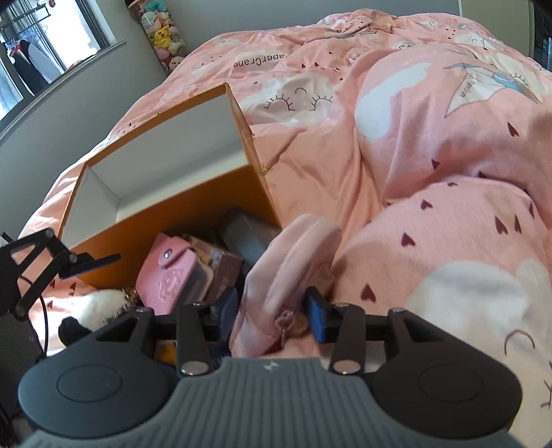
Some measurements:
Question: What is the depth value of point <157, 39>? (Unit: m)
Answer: Its depth is about 1.575 metres.

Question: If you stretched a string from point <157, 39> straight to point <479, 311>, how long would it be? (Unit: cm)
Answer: My estimate is 248.3 centimetres.

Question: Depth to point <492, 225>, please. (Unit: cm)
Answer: The camera is 12.9 centimetres from point <492, 225>.

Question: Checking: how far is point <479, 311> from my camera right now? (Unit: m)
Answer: The depth is 0.104 metres.

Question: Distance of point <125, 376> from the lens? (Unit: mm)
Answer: The camera is 47 millimetres from point <125, 376>.

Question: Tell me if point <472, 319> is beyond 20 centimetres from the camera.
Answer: no

